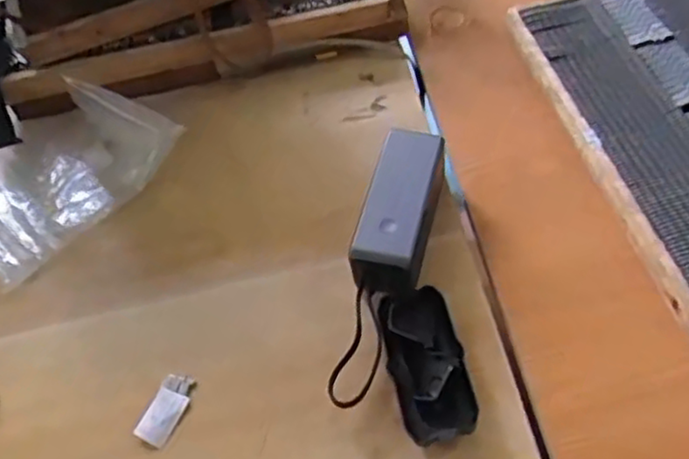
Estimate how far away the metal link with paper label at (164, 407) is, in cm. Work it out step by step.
Opposite edges: (187, 376), (144, 445)
True span ≈ 5.9 cm
Apparent span = √((187 − 144)² + (445 − 376)²) = 81 px
Focal length ≈ 700 px
Depth = focal length × true span / apparent span = 700 × 5.9 / 81 = 51.0 cm
